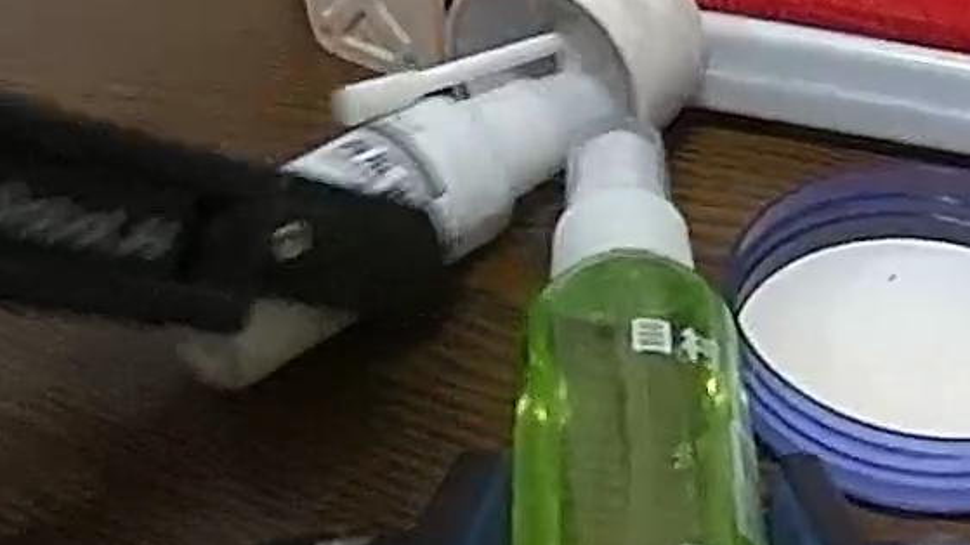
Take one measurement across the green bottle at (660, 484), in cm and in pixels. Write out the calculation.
Actual span ≈ 2.4 cm
Opposite edges: (514, 484), (757, 484)
Span in pixels = 757 - 514 = 243 px
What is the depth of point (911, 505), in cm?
17.8
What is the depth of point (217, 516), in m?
0.180
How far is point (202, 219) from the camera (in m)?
0.131
